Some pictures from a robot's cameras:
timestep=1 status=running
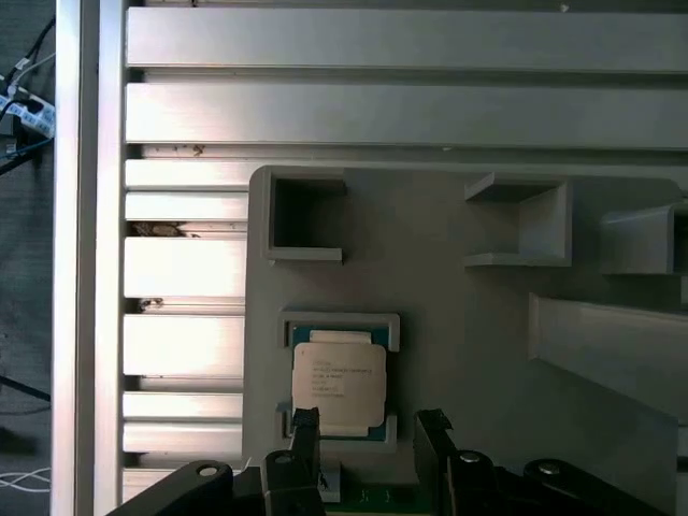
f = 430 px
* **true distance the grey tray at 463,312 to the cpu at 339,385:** 71 mm
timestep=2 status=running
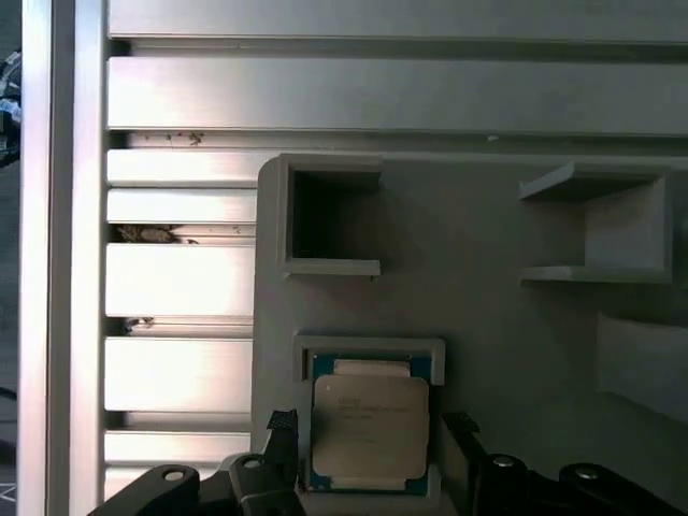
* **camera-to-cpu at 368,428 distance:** 158 mm
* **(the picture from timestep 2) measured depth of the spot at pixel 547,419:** 173 mm
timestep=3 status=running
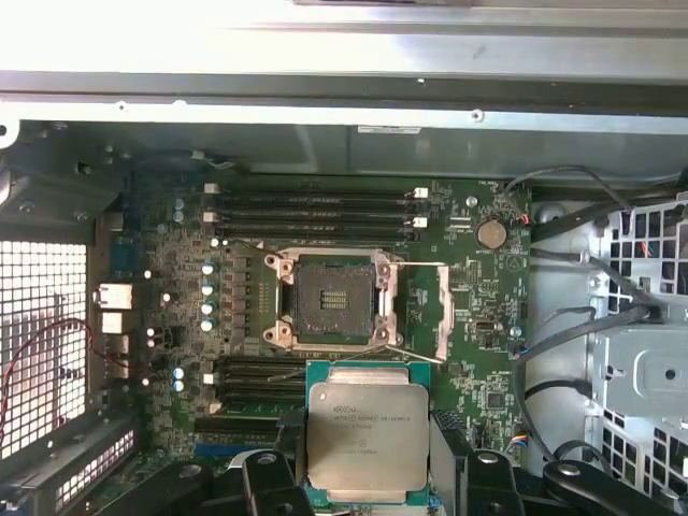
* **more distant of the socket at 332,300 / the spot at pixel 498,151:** The socket at 332,300
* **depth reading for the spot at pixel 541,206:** 330 mm
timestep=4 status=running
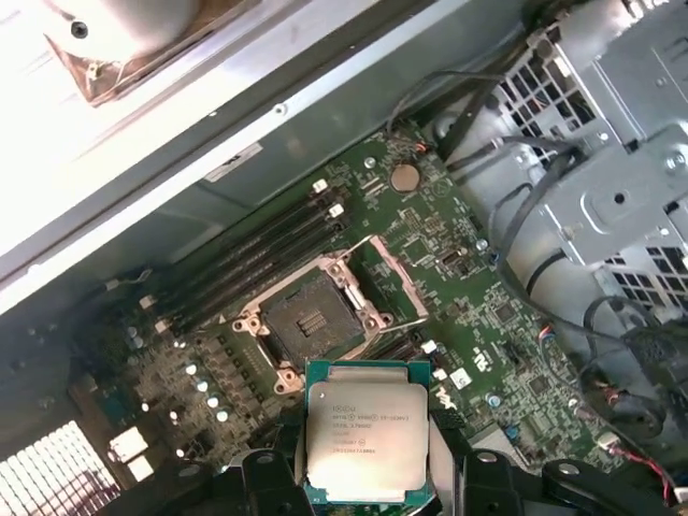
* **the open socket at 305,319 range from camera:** 313 mm
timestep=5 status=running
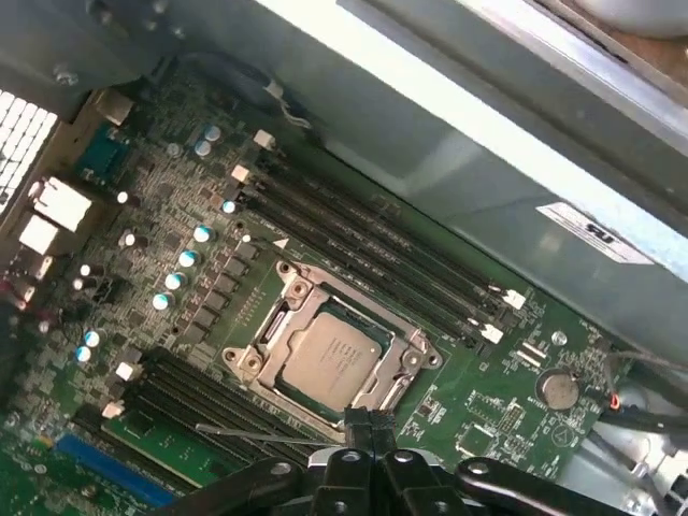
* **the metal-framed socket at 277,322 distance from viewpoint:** 225 mm
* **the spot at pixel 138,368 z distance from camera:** 217 mm
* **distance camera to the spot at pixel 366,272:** 227 mm
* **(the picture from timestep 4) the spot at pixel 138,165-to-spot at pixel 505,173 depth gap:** 162 mm
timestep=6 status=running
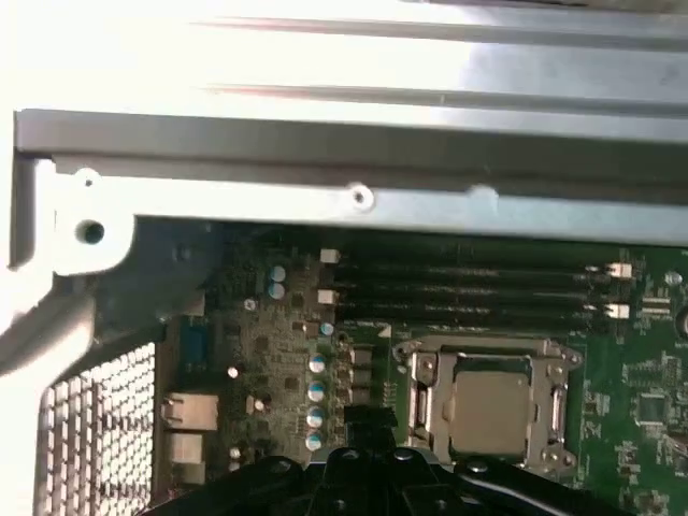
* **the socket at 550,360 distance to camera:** 226 mm
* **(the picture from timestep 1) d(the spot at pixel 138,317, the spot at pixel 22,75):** 1161 mm
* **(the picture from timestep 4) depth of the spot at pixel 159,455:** 305 mm
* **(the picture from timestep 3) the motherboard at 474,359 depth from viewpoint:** 316 mm
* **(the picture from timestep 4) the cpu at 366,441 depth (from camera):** 145 mm
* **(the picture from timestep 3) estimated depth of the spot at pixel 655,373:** 231 mm
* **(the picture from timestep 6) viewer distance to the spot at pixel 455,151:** 77 mm
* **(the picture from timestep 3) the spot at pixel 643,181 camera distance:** 306 mm
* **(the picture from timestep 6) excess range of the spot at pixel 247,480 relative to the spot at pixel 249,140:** 25 mm
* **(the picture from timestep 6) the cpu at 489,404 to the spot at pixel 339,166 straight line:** 189 mm
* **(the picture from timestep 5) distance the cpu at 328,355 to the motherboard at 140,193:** 132 mm
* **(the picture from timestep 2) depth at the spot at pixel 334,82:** 180 mm
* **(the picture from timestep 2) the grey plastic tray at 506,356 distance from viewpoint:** 173 mm
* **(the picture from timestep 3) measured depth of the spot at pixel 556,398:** 327 mm
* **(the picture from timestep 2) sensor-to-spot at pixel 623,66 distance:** 180 mm
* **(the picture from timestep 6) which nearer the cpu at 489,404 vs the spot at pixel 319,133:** The spot at pixel 319,133
